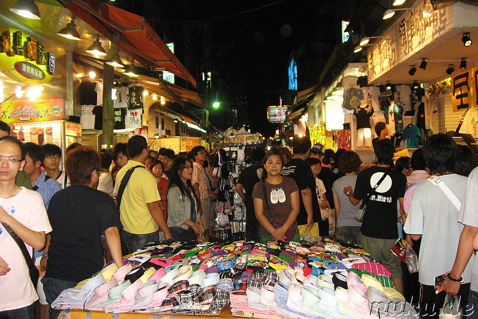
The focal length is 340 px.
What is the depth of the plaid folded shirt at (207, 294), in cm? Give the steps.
Edge pixels: (197, 294), (215, 294)
Physical size ≈ 12.6 cm
Size in the image = 215 - 197 = 18 px
Depth = focal length × physical size / size in the image = 340 × 12.6 / 18 = 238.0 cm
